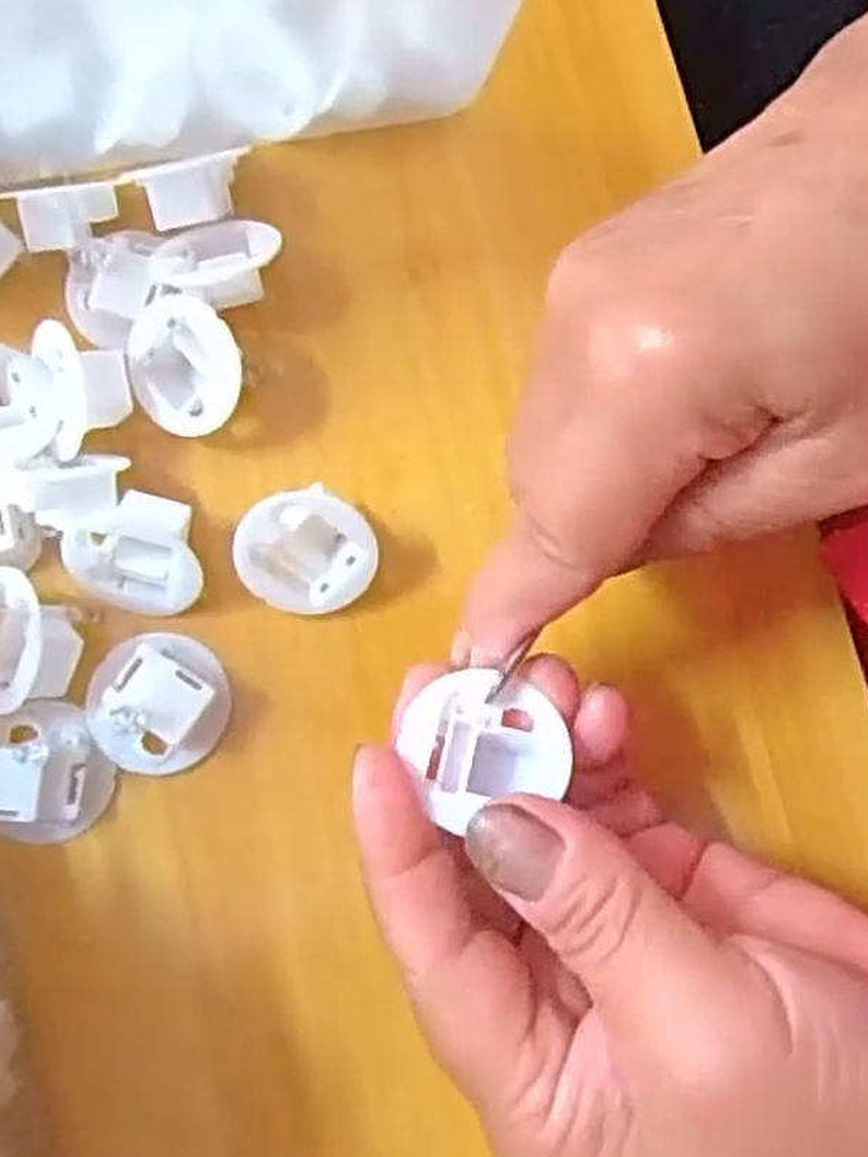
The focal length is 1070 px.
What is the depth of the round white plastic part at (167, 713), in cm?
25.0
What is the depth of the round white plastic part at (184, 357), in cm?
26.3
